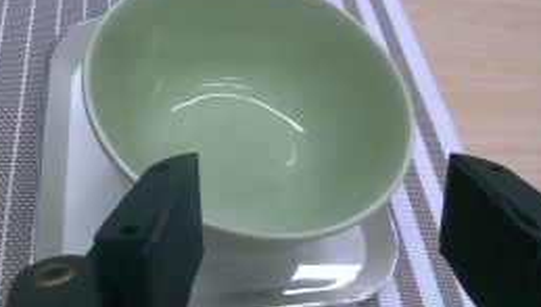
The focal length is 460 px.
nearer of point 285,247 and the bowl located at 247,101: point 285,247
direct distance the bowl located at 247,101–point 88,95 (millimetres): 93
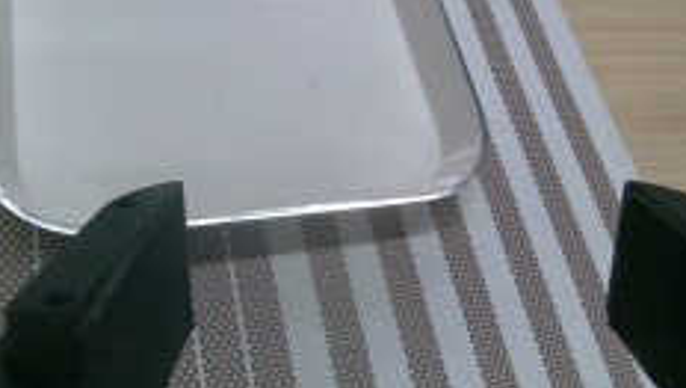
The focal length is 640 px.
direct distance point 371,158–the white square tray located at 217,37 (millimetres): 67
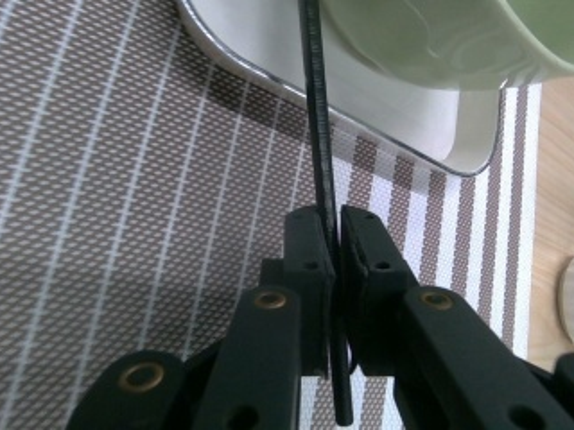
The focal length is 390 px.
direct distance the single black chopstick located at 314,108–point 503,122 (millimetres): 166
